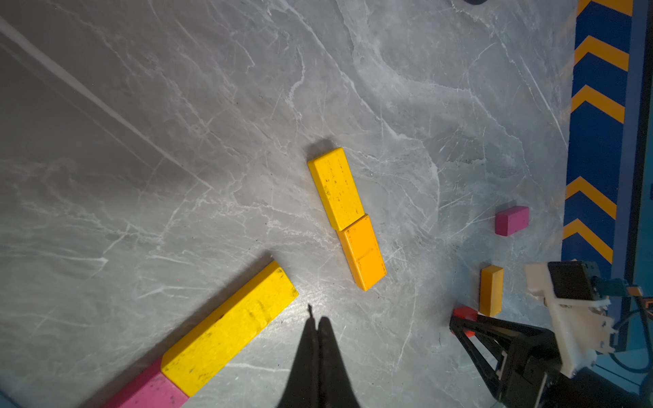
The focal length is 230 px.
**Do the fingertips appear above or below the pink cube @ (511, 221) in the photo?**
Below

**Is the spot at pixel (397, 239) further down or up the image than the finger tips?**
Up

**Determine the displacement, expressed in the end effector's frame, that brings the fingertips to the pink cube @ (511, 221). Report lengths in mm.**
Right: 272 mm, down: 83 mm, forward: 214 mm

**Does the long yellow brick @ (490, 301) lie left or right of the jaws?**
Right

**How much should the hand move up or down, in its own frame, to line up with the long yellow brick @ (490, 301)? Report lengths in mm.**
Down: 174 mm

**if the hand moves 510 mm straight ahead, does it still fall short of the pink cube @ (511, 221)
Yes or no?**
No

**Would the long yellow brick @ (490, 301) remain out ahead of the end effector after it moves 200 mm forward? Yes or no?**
No

